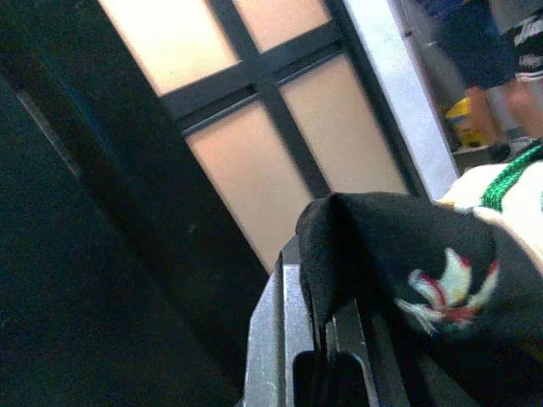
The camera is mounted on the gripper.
Along the viewing direction, how far away is pixel (458, 259)? Measure in centimeters.
6.7 centimeters.

Could you check which is nearer to the camera, pixel (279, 39) or pixel (429, 175)?
Pixel (279, 39).

Which one's further back, pixel (305, 160) or pixel (394, 335)?
Pixel (305, 160).

At what distance from the camera does pixel (279, 281) appear? Measure in centimeters.
7.7 centimeters.

